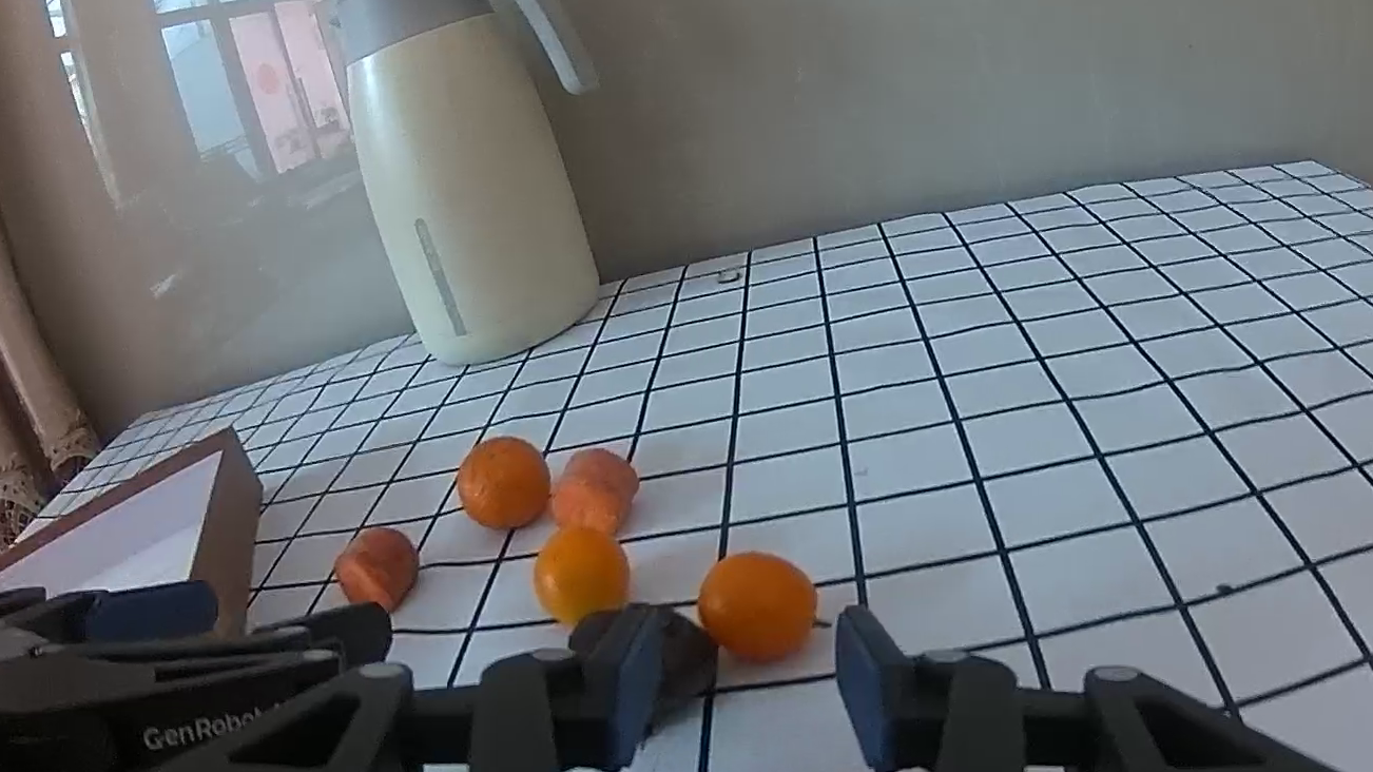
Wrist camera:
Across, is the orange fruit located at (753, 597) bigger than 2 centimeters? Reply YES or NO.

YES

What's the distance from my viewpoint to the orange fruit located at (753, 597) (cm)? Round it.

21 centimeters

